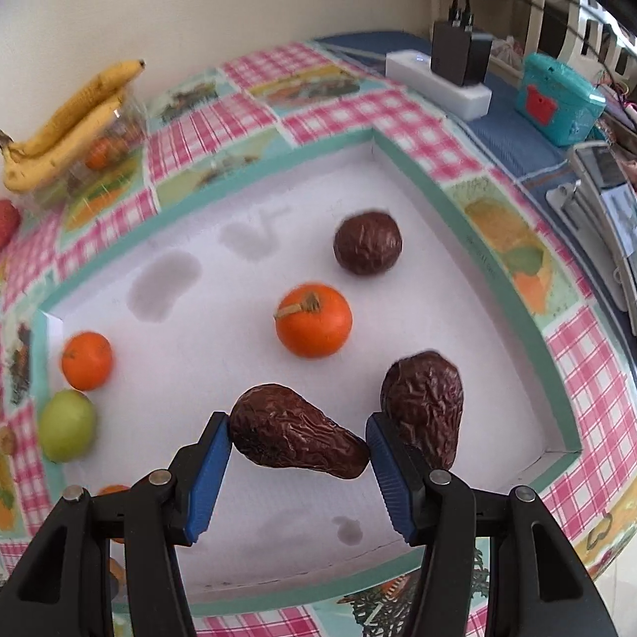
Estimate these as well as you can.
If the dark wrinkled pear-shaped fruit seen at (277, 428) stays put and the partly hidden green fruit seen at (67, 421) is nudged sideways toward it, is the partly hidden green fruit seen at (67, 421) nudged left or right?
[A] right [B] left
A

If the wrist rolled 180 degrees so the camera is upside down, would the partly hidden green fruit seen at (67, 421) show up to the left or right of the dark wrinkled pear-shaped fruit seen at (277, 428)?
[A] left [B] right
B

